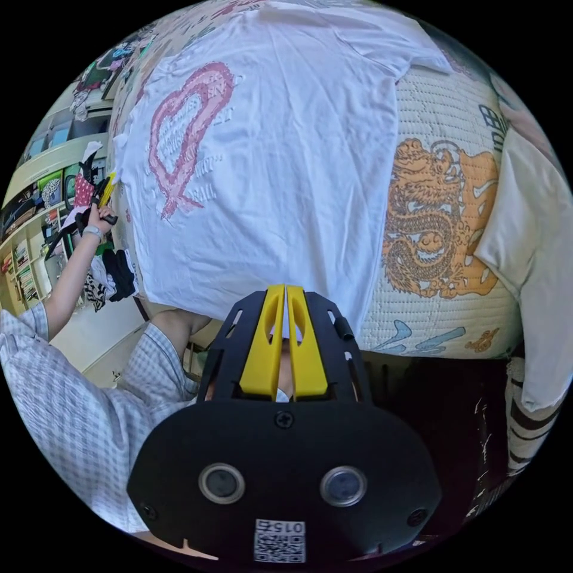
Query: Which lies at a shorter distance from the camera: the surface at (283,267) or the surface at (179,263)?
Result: the surface at (283,267)
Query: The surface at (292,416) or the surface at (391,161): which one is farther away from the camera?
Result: the surface at (391,161)
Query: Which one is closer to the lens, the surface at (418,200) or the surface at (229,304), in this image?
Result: the surface at (418,200)
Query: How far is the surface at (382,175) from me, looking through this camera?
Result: 12.7 centimetres
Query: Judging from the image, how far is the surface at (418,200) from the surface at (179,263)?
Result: 42.7 centimetres
